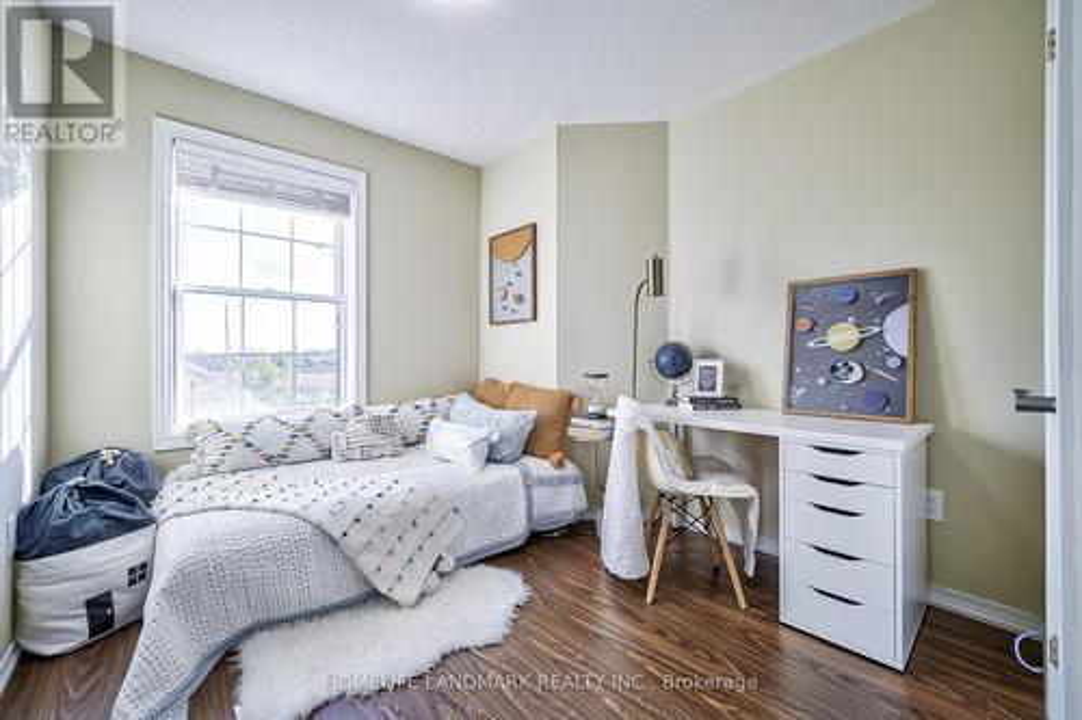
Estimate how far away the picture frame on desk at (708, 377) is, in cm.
267.4
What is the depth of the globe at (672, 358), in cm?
260.4
